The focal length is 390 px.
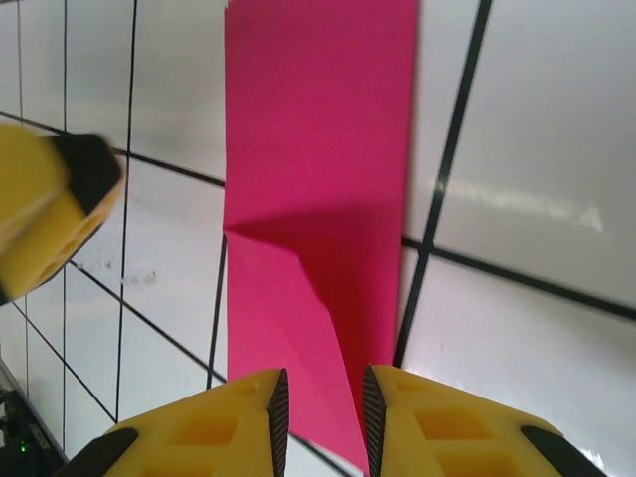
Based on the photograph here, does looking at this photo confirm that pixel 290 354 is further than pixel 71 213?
Yes

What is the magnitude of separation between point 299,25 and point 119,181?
0.09 meters

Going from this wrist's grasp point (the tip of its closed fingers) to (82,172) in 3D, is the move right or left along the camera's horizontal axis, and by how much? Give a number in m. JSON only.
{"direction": "left", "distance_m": 0.080}

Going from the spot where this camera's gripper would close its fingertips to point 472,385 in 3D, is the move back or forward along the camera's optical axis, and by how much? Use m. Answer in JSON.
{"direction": "forward", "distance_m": 0.030}

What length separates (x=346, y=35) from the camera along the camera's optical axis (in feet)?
0.45

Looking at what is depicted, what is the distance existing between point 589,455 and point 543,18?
0.385ft

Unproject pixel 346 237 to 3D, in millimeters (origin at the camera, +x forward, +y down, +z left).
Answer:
(148, -2, -11)

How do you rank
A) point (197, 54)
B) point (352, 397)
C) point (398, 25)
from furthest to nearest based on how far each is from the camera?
point (197, 54)
point (352, 397)
point (398, 25)

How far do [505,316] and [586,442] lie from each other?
0.04 m

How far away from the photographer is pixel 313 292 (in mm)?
160

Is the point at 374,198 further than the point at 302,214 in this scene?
No

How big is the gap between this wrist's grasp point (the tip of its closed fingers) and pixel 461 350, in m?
0.05

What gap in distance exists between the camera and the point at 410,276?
13.3 centimetres

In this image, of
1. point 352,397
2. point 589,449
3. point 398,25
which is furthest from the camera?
point 352,397

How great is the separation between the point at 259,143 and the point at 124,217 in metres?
0.13

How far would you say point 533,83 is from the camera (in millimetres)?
105

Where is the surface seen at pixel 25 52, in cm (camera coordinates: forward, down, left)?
(33.6, -16.5, 25.2)

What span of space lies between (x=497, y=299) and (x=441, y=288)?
0.056ft

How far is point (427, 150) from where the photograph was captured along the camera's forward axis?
4.91 inches

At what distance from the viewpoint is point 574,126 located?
0.10 metres

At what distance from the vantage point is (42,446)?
1.305 ft

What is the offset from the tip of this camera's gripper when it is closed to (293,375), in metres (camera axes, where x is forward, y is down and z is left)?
(0.079, 0.024, 0.013)

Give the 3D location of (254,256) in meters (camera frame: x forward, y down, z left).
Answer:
(0.180, 0.006, 0.029)

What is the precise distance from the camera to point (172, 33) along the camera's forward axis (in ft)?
0.66

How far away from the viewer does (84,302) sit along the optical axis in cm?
30.9

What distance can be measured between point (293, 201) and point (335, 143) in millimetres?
30
